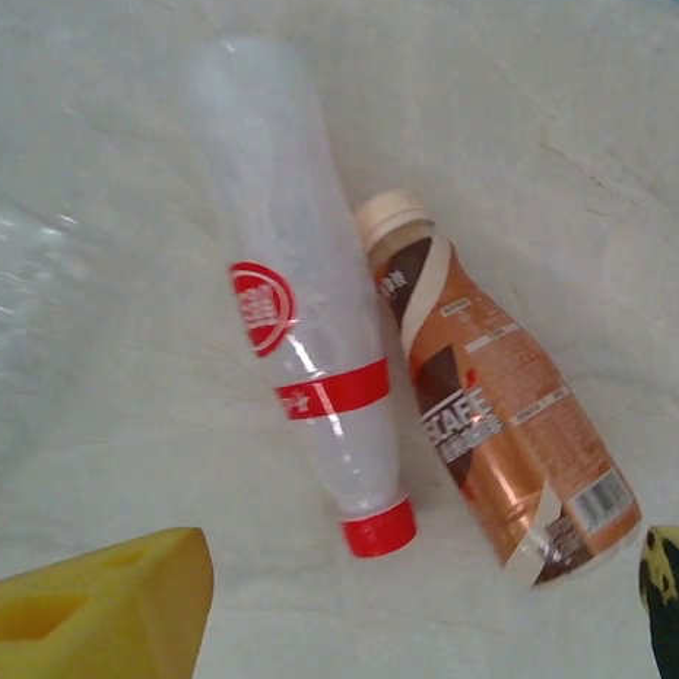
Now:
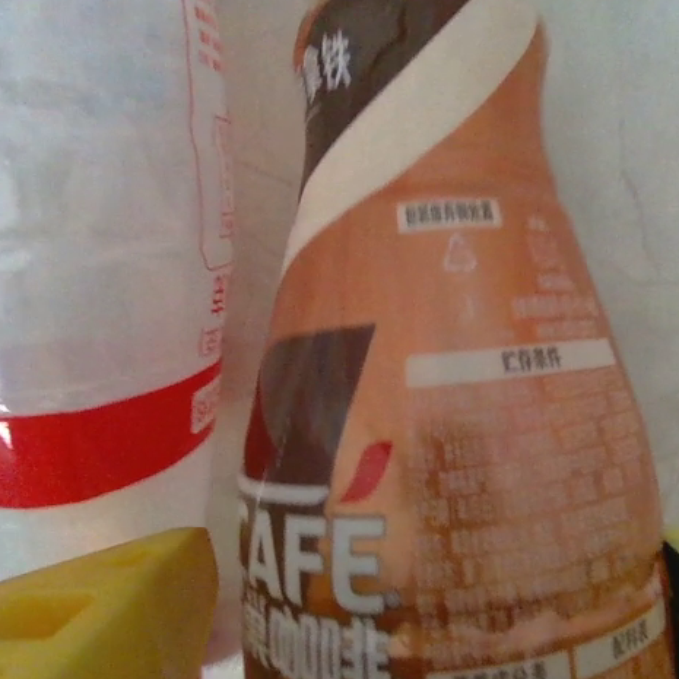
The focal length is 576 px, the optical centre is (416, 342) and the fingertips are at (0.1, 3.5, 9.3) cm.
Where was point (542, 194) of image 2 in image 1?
[476, 291]
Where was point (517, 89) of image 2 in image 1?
[454, 265]
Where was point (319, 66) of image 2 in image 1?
[392, 282]
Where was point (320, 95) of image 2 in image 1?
[396, 290]
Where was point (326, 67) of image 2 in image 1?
[395, 281]
